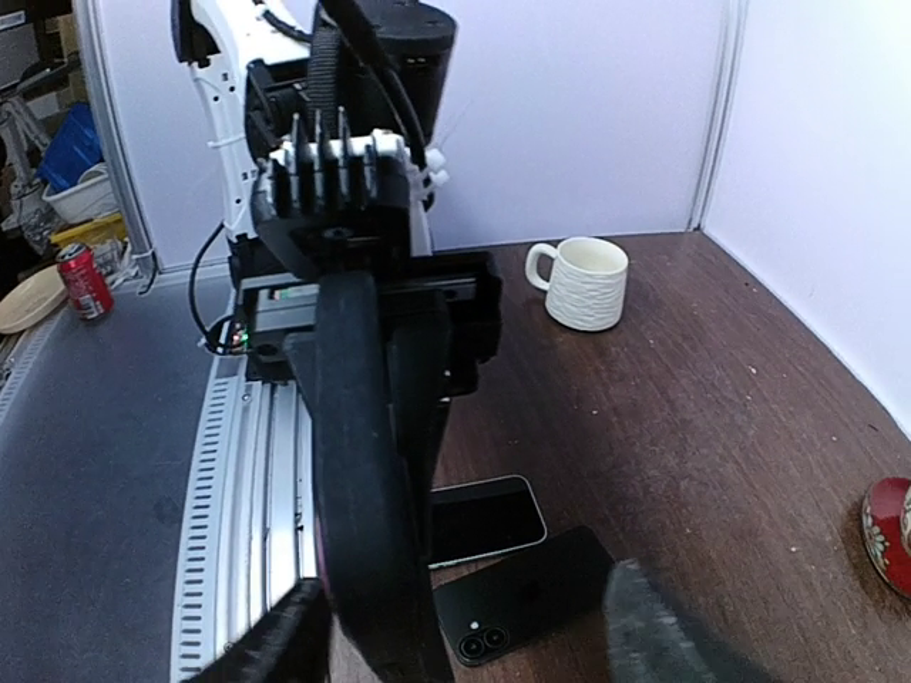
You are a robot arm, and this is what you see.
Check whether the light-rimmed phone at 484,520 lies right of the TCP. Reply YES or NO.
=> YES.
Going 50 cm along the direction the fingers point: short of the light-rimmed phone at 484,520 still? Reply YES or NO.
=> NO.
how much sideways and how much vertical for the gripper to target the black phone at 534,599
=> Right: 5.3 cm and down: 22.8 cm.
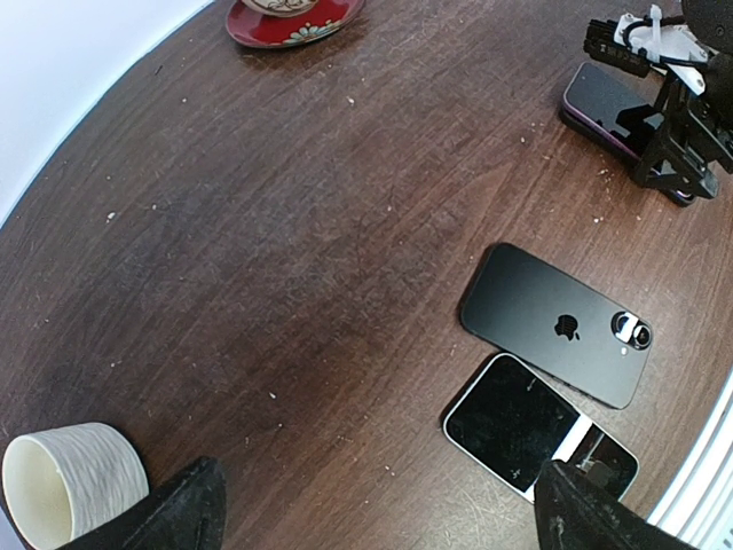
Check whether the pale cup at 71,481 lies right of the TCP. Reply YES or NO.
=> NO.
